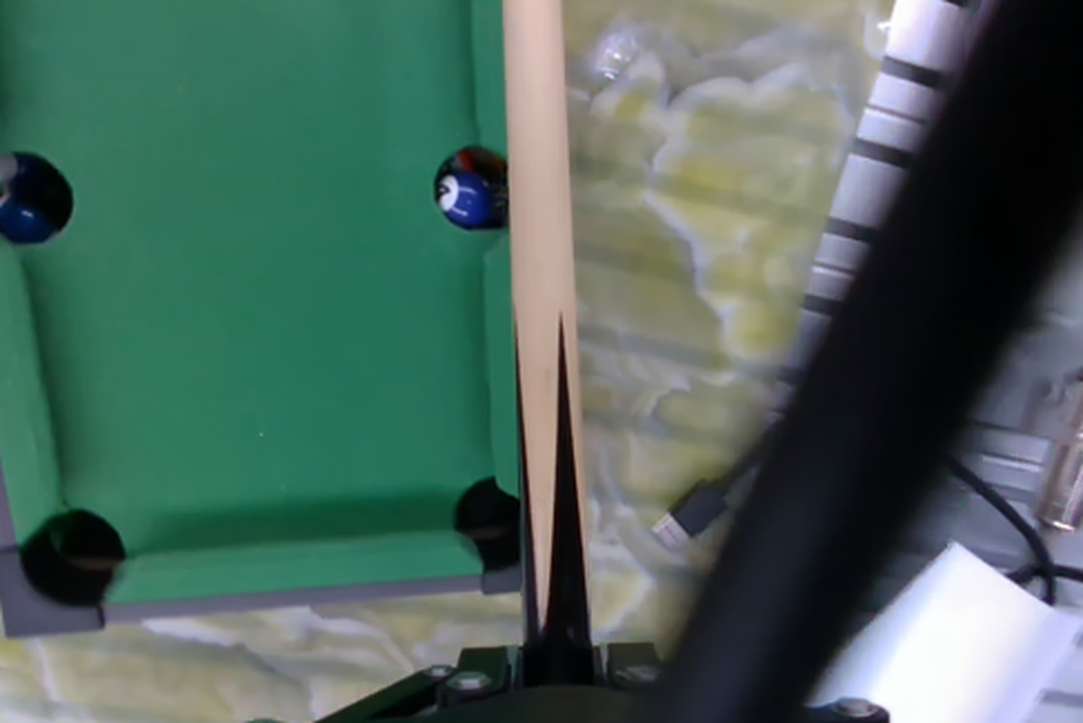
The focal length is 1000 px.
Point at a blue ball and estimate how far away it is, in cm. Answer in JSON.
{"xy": [463, 192], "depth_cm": 42.2}
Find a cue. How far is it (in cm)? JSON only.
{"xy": [543, 243], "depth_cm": 16.7}
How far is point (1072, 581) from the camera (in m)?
0.592
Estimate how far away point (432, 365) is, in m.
0.438
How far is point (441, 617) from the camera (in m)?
0.535
